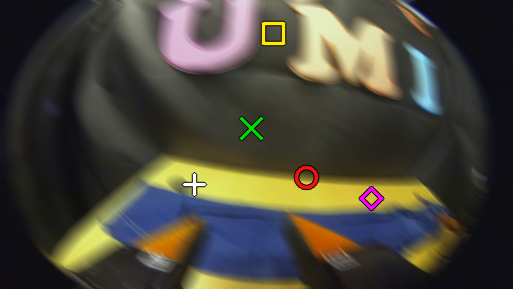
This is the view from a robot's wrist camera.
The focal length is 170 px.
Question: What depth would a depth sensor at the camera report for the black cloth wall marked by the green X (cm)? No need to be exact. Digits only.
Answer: 43

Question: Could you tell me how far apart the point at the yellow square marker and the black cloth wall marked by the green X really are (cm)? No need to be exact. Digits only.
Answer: 28

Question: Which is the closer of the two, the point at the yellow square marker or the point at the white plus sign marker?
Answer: point at the yellow square marker

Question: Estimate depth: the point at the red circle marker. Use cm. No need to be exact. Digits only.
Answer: 48

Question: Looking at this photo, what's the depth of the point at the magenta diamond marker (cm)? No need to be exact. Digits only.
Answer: 37

